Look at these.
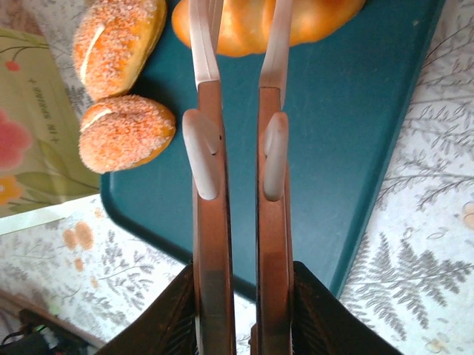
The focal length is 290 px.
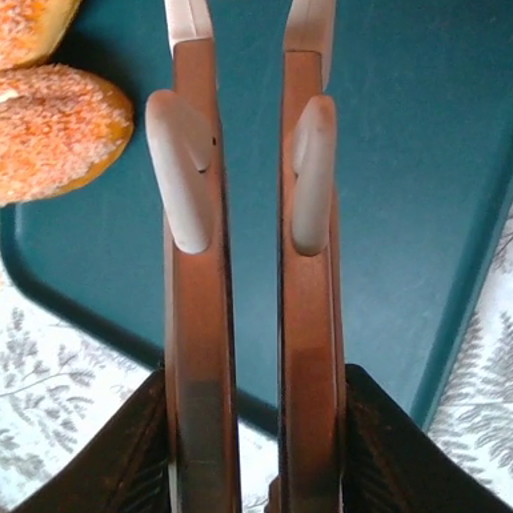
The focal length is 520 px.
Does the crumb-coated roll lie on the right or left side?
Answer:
left
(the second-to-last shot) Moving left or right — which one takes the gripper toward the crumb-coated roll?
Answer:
left
